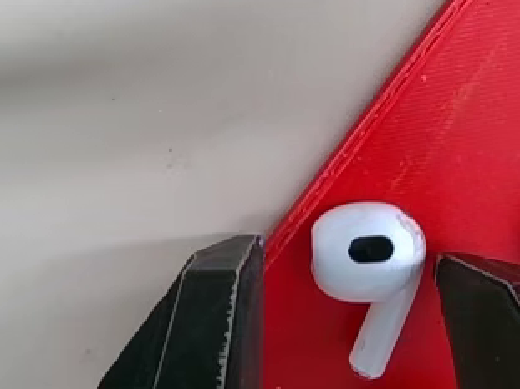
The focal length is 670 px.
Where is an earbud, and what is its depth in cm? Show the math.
Location: (370, 249)
Edges: (321, 290), (415, 290)
Apparent size = 415 - 321 = 94 px
Actual size ≈ 1.5 cm
Distance from the camera = focal length * actual size / apparent size = 670 * 1.5 / 94 = 10.7 cm
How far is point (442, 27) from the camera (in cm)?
9.7
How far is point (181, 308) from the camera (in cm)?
7.5
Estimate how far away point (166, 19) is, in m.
0.094
